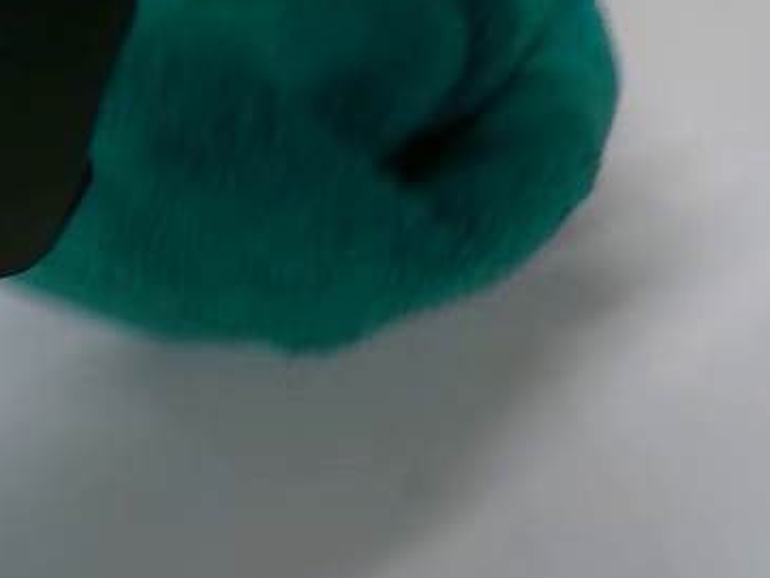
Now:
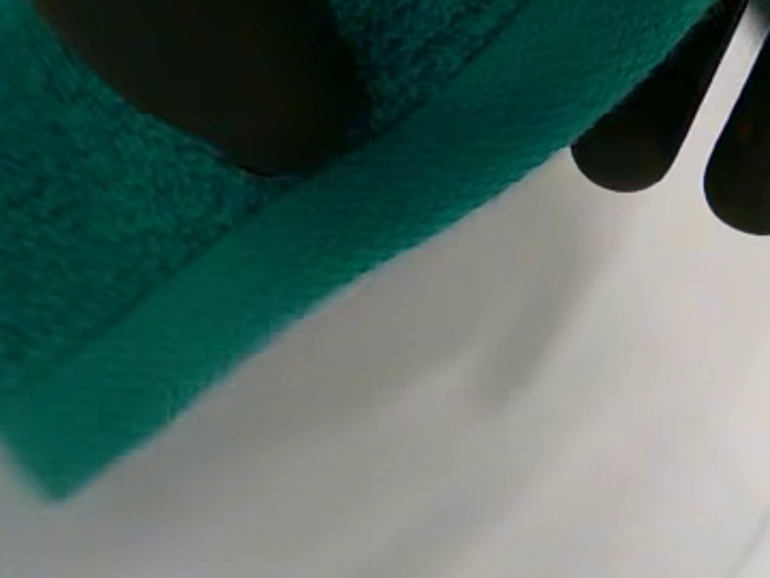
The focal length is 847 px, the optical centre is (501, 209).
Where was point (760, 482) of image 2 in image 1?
out of view
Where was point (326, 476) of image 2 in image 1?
out of view
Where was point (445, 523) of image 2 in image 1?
out of view
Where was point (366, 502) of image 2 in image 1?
out of view
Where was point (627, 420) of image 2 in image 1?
out of view
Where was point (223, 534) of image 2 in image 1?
out of view
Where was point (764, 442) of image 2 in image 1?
out of view
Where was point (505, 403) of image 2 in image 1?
out of view
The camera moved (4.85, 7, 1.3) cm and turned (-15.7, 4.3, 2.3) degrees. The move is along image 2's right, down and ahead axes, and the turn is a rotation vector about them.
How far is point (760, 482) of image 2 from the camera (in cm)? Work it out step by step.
In image 1: out of view, so can't triangulate
Estimated depth ≈ 22.7 cm
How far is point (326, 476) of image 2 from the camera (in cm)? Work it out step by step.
In image 1: out of view, so can't triangulate
Estimated depth ≈ 16.8 cm
